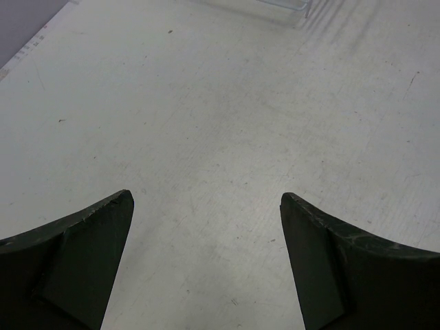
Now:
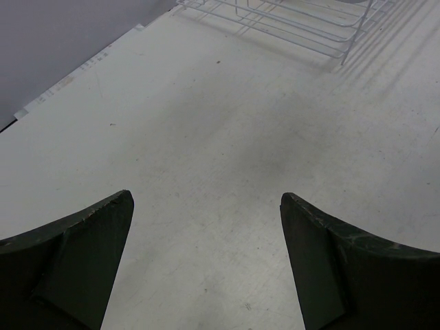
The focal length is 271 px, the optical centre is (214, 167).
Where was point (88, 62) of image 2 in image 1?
[23, 50]
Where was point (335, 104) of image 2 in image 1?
[303, 65]
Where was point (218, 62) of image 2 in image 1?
[169, 31]
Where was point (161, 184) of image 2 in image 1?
[125, 182]
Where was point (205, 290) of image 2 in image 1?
[188, 291]
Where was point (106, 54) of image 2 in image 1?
[42, 37]
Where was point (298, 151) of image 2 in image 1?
[268, 124]
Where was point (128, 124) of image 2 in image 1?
[79, 117]
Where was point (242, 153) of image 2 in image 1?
[208, 134]
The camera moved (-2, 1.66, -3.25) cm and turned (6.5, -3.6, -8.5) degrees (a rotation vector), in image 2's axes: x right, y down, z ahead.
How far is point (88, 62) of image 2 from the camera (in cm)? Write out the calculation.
In image 1: (23, 50)
Lens distortion: small
Without the rotation = (23, 50) rotated by (-6.5, 3.6, 8.5) degrees = (70, 65)
Shift in x = 70 - 88 = -18 px
Pixels from centre = 70 - 214 = -144 px
Depth = (focal length * move right - pixels from centre * move ahead) / shift = (271 * (-2) - (-144) * (-3.25)) / (-18) = (-542 - 468) / (-18) = -1010 / (-18) = 56.1 cm
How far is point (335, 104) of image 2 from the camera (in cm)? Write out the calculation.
In image 1: (303, 65)
Lens distortion: small
Without the rotation = (303, 65) rotated by (-6.5, 3.6, 8.5) degrees = (331, 112)
Shift in y = 112 - 104 = 8 px, too small to triangulate
Estimated depth ~ 37.0 cm
